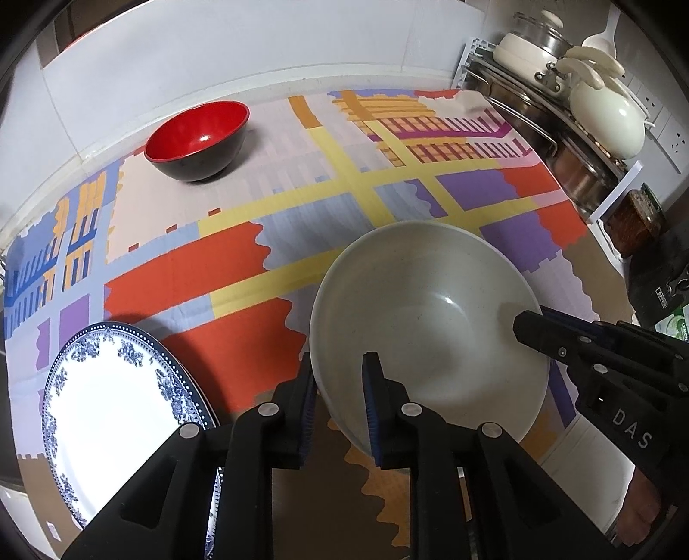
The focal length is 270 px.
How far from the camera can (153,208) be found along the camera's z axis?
0.228 metres

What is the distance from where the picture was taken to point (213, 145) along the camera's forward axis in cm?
18.5

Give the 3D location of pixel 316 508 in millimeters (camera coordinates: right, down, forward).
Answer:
(-17, 145, 133)

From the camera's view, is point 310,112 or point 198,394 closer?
point 198,394

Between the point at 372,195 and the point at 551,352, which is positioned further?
the point at 372,195

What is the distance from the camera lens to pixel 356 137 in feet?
0.977

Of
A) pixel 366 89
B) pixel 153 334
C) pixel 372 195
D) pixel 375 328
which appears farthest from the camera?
pixel 366 89

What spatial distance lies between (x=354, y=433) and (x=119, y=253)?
27.8 centimetres

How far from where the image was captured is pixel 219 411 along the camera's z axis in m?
0.157

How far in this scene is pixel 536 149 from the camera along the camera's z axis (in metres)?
0.351

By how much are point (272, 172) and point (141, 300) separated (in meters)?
0.185

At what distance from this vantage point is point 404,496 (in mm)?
141

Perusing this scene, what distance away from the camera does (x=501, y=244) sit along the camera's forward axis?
242 mm

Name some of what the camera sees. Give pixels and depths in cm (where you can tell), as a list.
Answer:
- blue-and-white plate (116, 414)
- cream lidded pot (603, 116)
- large pale grey bowl (431, 315): 15.6 cm
- red-and-black bowl (198, 138): 23.9 cm
- multicoloured cloth (388, 181): 26.3 cm

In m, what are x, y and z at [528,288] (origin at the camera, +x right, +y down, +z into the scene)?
(0.105, -0.002, 0.123)

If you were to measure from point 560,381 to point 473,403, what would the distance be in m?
0.150

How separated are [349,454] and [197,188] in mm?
287

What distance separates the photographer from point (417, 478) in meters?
0.050
